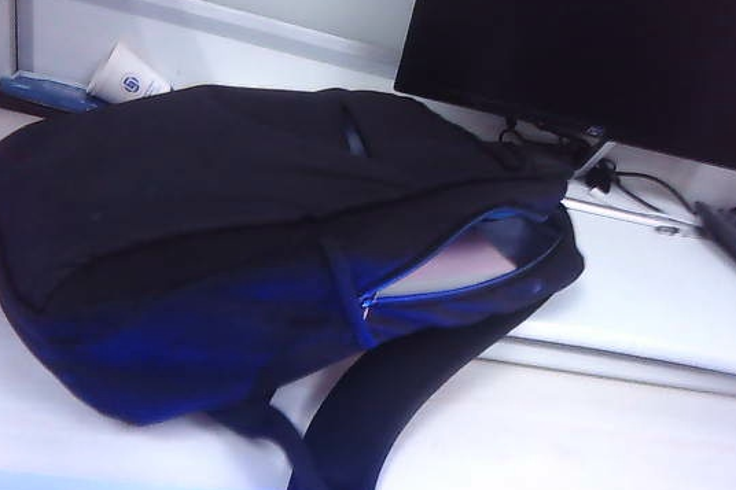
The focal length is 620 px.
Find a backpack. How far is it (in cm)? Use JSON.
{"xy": [201, 245], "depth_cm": 37.9}
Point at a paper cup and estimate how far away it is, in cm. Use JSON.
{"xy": [124, 77], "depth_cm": 76.1}
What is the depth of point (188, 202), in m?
0.402
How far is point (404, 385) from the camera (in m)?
0.439
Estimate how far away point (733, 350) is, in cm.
59.1
